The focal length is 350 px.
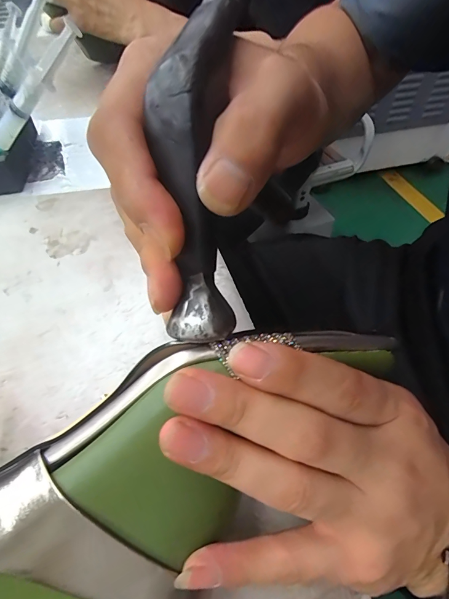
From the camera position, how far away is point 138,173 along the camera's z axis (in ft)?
0.390

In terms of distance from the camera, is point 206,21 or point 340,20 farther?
point 340,20

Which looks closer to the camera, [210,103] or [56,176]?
[210,103]

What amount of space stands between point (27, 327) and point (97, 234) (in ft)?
0.346

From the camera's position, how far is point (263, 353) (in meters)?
0.125

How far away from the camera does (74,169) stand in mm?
383

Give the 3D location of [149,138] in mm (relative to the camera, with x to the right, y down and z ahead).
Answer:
(-26, -57, 124)

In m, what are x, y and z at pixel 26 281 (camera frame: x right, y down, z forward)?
(-0.159, -0.014, 0.279)

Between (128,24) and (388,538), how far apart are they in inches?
25.32

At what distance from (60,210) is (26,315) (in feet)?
0.431

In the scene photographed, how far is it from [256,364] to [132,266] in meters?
0.193

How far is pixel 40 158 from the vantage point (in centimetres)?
39.9

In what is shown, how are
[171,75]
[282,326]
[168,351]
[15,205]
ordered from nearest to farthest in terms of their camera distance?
1. [171,75]
2. [168,351]
3. [15,205]
4. [282,326]

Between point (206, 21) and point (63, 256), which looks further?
point (63, 256)

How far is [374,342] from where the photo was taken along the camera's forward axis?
156 millimetres

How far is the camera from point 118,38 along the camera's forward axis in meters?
0.527

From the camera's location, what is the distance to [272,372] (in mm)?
123

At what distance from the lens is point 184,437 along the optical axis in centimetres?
12.1

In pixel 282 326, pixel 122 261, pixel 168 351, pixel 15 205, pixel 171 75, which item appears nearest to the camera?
pixel 171 75

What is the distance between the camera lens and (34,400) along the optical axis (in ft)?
0.709

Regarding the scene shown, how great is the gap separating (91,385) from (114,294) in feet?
0.244

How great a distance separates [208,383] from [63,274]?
8.21 inches

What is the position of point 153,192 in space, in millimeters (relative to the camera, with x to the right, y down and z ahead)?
(-24, -36, 120)
